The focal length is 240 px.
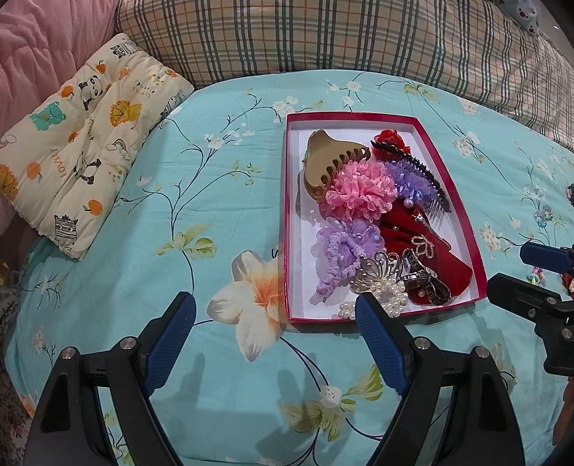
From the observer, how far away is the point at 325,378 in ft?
0.534

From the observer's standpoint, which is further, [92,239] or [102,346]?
[92,239]

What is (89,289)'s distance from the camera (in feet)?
0.717

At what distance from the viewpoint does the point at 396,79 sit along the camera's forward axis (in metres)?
0.346

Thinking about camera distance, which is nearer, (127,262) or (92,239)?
(127,262)

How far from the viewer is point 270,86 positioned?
1.230ft

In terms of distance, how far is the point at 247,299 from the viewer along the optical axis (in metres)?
0.212

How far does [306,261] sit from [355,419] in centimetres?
15.7

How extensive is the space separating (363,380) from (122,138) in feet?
1.595

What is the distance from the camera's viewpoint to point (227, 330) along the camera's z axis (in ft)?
0.638

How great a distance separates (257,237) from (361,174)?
0.136 metres

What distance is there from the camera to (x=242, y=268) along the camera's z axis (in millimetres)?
227

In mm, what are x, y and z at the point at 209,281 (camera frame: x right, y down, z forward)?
(-77, 49, 223)

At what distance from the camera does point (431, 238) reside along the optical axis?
21.2 centimetres

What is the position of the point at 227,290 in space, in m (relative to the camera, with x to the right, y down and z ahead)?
(-0.057, 0.056, 0.217)

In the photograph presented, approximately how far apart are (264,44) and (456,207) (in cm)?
43.2

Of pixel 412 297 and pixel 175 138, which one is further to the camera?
pixel 175 138

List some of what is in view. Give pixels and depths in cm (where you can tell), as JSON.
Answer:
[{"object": "red velvet bow", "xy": [431, 249], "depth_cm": 20.8}, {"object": "pink quilt", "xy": [27, 58]}, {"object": "pink scrunchie", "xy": [362, 189], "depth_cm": 23.1}, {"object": "cream animal-print pillow", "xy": [80, 149], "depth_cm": 24.9}, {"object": "red-rimmed box", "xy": [362, 115], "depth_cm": 31.4}, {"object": "plaid pillow", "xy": [324, 28]}]
